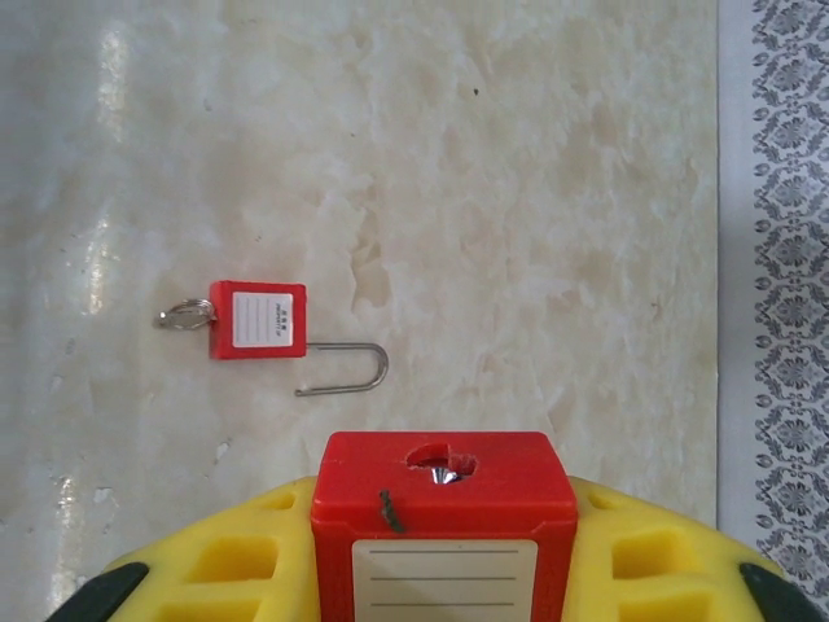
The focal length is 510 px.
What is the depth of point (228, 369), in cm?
26.5
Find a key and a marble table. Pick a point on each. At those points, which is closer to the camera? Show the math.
Key: at (185, 314), depth: about 25.3 cm
Marble table: at (544, 195), depth: about 40.2 cm
Compare the depths: 25.3 < 40.2
Answer: key
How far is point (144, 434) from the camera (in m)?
0.242
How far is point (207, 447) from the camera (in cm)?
25.7
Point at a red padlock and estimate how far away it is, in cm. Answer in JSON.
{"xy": [444, 499], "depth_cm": 7.2}
